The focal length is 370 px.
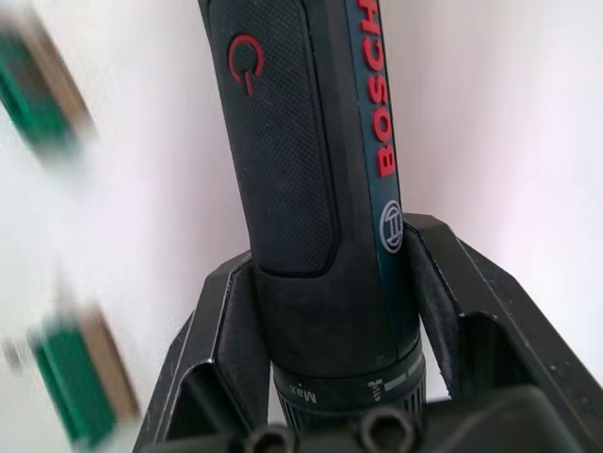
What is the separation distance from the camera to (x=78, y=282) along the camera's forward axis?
12.1 cm

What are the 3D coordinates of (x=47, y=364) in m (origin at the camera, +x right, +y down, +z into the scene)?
(-0.086, 0.047, 0.124)

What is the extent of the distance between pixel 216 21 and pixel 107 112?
6.2cm

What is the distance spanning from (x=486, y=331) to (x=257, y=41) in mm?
62

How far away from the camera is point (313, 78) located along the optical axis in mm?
64

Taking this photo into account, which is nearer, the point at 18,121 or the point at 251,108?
the point at 251,108

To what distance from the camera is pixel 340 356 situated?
7.6cm

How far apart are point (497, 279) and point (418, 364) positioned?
3.1 cm

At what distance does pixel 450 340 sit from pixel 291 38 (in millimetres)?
58

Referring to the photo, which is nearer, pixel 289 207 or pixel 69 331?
pixel 289 207

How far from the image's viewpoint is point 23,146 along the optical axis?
0.119 m

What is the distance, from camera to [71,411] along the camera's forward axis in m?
0.125

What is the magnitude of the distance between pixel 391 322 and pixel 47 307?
11.5cm

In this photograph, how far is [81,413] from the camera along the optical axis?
0.126 meters

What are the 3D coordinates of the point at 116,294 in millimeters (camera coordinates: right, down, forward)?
(-61, 23, 120)

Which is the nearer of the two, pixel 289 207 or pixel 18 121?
pixel 289 207

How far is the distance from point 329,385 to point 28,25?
0.131 m

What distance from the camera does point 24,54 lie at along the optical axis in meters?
0.111

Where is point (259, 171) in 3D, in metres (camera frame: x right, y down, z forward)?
(-0.008, -0.010, 0.071)

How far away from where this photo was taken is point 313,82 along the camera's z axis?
0.064 meters

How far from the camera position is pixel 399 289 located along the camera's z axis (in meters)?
0.078
